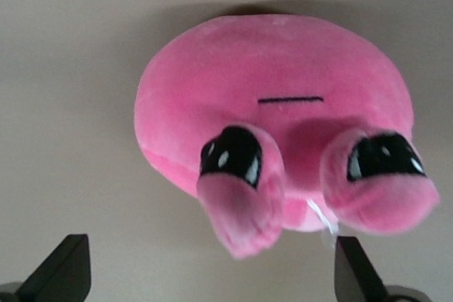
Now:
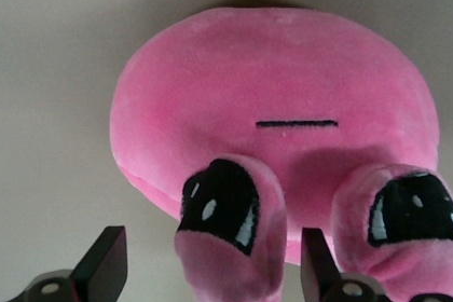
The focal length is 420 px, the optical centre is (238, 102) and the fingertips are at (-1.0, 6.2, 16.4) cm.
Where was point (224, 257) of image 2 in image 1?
[236, 188]
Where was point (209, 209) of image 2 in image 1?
[224, 158]
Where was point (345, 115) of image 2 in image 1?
[329, 93]
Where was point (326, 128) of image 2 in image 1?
[314, 103]
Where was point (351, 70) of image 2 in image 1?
[332, 58]
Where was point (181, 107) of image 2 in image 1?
[197, 92]
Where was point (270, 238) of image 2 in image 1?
[271, 181]
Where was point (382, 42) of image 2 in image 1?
[359, 39]
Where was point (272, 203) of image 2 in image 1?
[272, 154]
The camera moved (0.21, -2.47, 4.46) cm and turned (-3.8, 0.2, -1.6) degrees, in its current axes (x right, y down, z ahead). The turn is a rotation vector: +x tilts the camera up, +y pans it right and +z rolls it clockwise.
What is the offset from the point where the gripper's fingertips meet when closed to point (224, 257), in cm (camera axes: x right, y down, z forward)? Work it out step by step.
In image 1: (236, 188)
Lens distortion: small
Corrected for the turn = (236, 188) rotated by (3.8, -0.2, 1.6) degrees = (233, 159)
Disparity in y = 159 - 257 = -98 px
Pixels from centre = 159 - 102 = 57 px
Depth = (focal length * move down - pixels from centre * move ahead) / disparity = (420 * (-2.47) - 57 * 4.46) / (-98) = (-1037.4 - 254.22) / (-98) = -1291.62 / (-98) = 13.2 cm
Right of the camera = (x - centre x) * depth / focal length = (224 - 238) * 13.2 / 420 = -0.4 cm
Down from the camera = (y - centre y) * depth / focal length = (257 - 102) * 13.2 / 420 = 4.9 cm
From the fingertips = (right, down, depth) - fingertips = (-0.4, 4.9, 13.2) - (-1.0, 6.2, 16.4) = (0.6, -1.3, -3.2) cm
If I closed now, would that point be between the fingertips? maybe
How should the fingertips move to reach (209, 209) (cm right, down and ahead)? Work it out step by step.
In image 1: (224, 158)
Lens distortion: small
Corrected for the turn = (224, 158) rotated by (3.8, -0.2, 1.6) degrees = (221, 129)
Disparity in y = 129 - 209 = -80 px
Pixels from centre = 129 - 102 = 27 px
Depth = (focal length * move down - pixels from centre * move ahead) / disparity = (420 * (-2.47) - 27 * 4.46) / (-80) = (-1037.4 - 120.42) / (-80) = -1157.82 / (-80) = 14.5 cm
Right of the camera = (x - centre x) * depth / focal length = (209 - 238) * 14.5 / 420 = -1.0 cm
Down from the camera = (y - centre y) * depth / focal length = (209 - 102) * 14.5 / 420 = 3.7 cm
From the fingertips = (right, down, depth) - fingertips = (-1.0, 3.7, 14.5) - (-1.0, 6.2, 16.4) = (0.0, -2.5, -1.9) cm
If I closed now, would that point be between the fingertips? no
